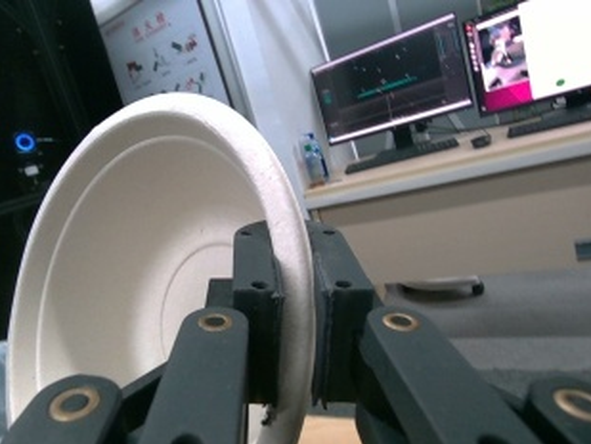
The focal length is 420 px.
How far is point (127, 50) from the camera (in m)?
1.725
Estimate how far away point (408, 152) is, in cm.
169.5
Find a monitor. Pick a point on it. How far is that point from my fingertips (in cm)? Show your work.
Where the fingertips would meet: pixel (282, 261), depth ≈ 11.2 cm
Monitor: pixel (398, 81), depth ≈ 169.1 cm
Ahead = object depth − fingertip depth = 169.1 − 11.2 = 157.9 cm
Right of the fingertips ≈ 60.5 cm
Down from the fingertips ≈ -62.0 cm
Distance = √(ahead² + right² + down²) = √(157.9² + 60.5² + (-62.0)²) = 180.1 cm
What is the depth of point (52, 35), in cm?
155.4
